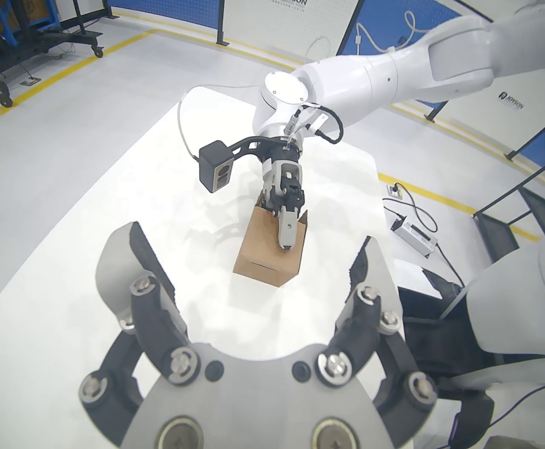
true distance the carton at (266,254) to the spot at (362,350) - 8.2 inches
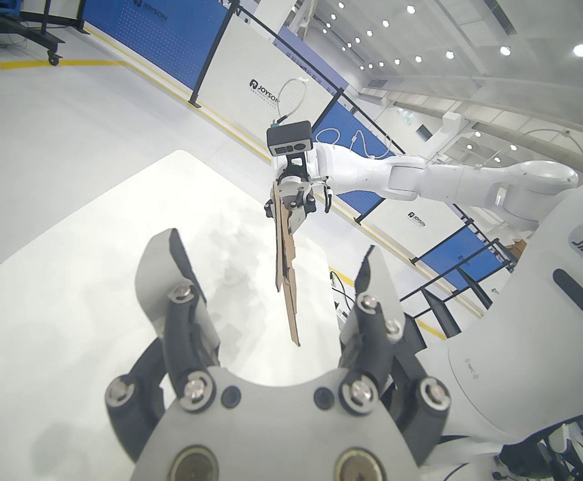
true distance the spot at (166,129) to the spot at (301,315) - 83.0 inches
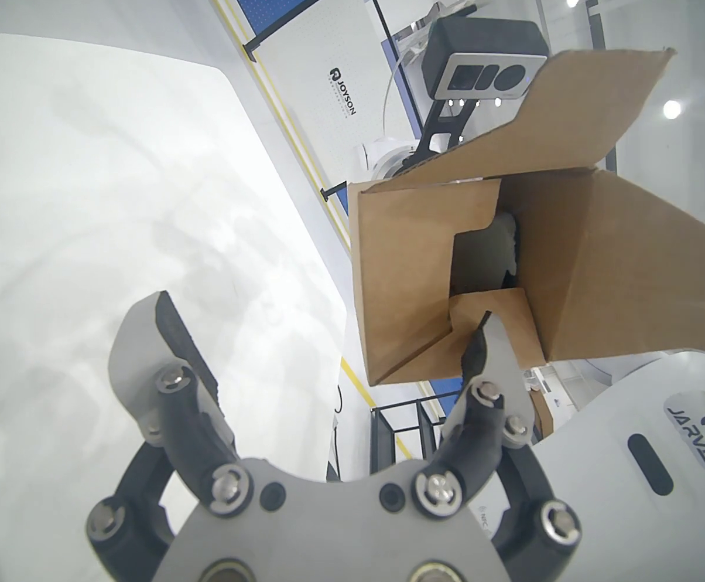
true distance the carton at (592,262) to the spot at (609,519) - 15.3 inches
